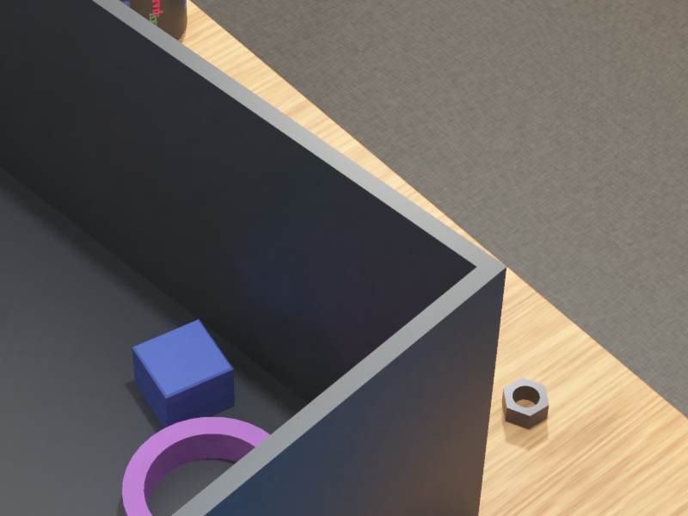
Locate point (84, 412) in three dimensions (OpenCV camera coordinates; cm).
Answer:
(-15.6, 9.3, 125.4)

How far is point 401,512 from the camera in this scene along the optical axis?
111.9 centimetres

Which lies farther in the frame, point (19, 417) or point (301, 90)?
point (301, 90)

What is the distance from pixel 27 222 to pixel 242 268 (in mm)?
199

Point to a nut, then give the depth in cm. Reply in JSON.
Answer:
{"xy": [529, 394], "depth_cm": 126.6}

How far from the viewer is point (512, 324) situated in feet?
4.299

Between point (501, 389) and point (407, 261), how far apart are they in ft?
0.689

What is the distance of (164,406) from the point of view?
122.6cm

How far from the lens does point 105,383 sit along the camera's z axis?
1.269 metres

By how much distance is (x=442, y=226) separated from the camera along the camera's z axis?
41.95 inches

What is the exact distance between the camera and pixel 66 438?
1241 mm

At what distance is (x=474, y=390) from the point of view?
1.103 metres

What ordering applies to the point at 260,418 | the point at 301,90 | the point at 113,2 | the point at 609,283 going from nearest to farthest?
the point at 113,2
the point at 260,418
the point at 609,283
the point at 301,90

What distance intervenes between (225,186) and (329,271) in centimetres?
8.3

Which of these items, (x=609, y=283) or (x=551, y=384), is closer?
(x=551, y=384)

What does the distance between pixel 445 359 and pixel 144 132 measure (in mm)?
268

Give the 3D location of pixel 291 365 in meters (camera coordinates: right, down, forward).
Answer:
(-0.031, 0.064, 1.249)

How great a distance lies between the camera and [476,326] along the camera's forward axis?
106.0 centimetres
